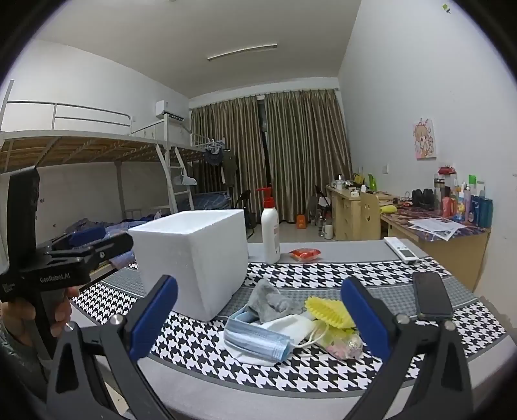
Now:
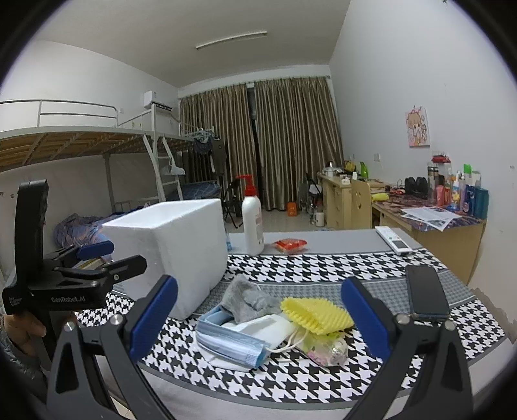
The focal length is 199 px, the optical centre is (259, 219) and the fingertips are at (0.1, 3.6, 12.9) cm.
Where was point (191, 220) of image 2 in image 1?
[219, 228]
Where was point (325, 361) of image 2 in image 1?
[343, 354]
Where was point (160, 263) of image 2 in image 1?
[191, 266]
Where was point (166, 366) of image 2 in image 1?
[194, 364]
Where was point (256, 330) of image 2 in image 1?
[280, 327]
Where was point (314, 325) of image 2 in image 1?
[335, 320]
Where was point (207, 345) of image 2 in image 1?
[235, 343]
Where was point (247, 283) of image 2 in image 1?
[270, 286]
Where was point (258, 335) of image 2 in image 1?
[283, 332]
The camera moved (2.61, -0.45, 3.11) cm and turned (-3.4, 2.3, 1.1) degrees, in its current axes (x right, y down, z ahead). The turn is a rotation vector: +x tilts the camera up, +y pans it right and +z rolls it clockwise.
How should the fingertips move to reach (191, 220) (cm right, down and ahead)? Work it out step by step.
Match in image 1: (219, 228)
Lens distortion: too large to triangulate
Depth ≈ 30.6 cm
Right of the camera ≈ -10.8 cm
Down from the camera ≈ 0.0 cm
From the fingertips = (right, down, depth) - fingertips = (-10.8, 0.0, 30.6) - (0.1, 3.6, 12.9) = (-10.9, -3.6, 17.7) cm
Between the fingers? no
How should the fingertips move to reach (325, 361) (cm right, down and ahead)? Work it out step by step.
Match in image 1: (343, 354)
Lens distortion: large, but it has little effect on this depth
Without the rotation = (343, 354) rotated by (3.4, -2.3, -1.1) degrees = (333, 334)
Parallax in y = 334 - 361 = -27 px
Pixels from centre = 334 - 219 = 115 px
Depth = (focal length * move down - pixels from centre * move ahead) / parallax = (199 * (-0.45) - 115 * 3.11) / (-27) = (-89.55 - 357.65) / (-27) = -447.2 / (-27) = 16.6 cm
Right of the camera ≈ 7.3 cm
Down from the camera ≈ 15.4 cm
From the fingertips = (right, down, depth) - fingertips = (7.3, 15.4, 16.6) - (0.1, 3.6, 12.9) = (7.2, 11.8, 3.7) cm
Between the fingers? no
